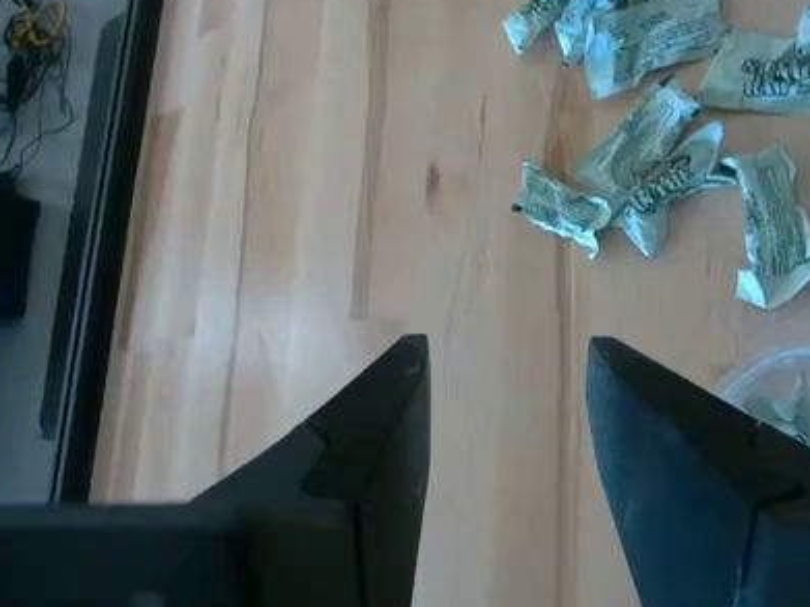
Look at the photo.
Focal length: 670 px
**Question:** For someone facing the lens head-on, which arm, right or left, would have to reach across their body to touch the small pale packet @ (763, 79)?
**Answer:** right

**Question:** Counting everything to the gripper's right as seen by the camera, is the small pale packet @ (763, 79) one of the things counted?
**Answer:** yes

